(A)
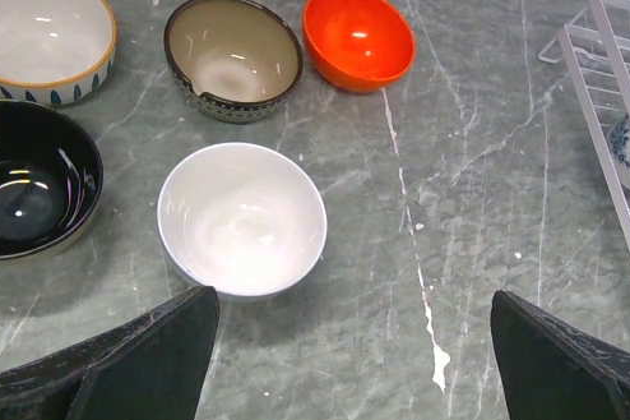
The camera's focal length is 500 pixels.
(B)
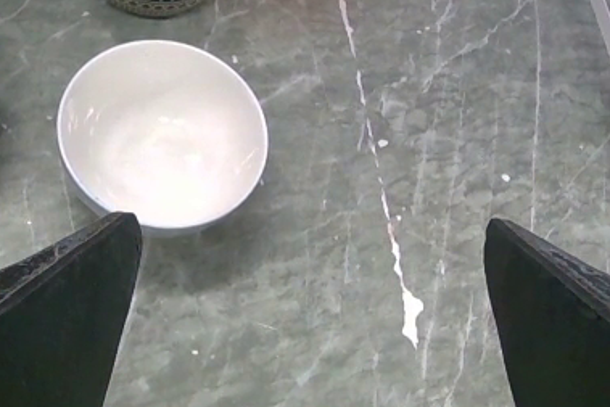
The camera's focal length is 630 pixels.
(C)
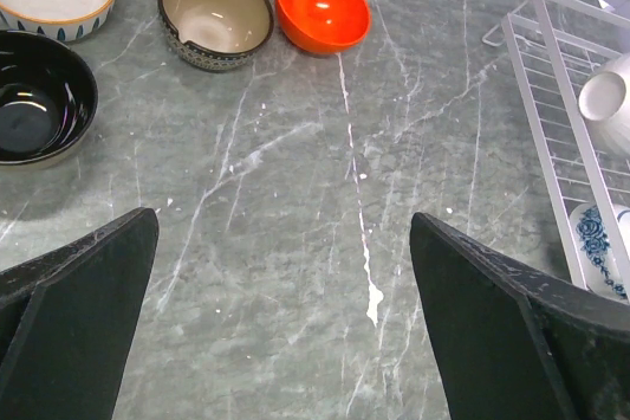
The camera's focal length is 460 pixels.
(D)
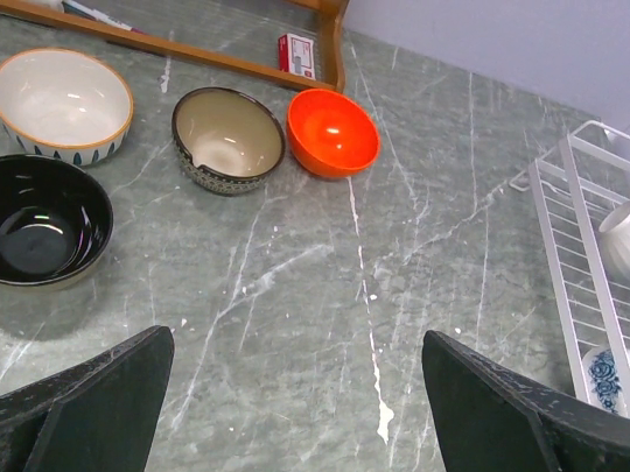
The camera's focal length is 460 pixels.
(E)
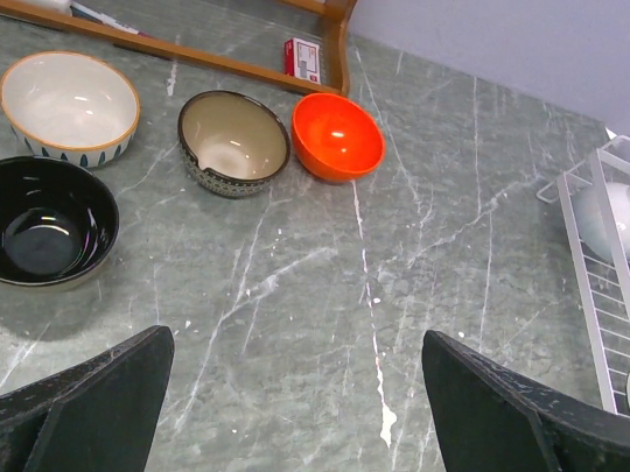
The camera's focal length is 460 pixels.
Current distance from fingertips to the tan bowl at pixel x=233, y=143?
around 385 millimeters
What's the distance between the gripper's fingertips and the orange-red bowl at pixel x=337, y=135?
around 442 millimeters
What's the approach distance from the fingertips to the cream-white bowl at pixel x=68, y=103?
around 326 millimeters
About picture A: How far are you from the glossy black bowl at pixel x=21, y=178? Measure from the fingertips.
around 317 millimeters
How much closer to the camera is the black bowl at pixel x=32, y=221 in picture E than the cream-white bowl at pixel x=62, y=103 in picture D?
57 millimeters
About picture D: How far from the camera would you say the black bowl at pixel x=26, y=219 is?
around 369 millimeters
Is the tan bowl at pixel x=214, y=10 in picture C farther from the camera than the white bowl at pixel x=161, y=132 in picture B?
yes
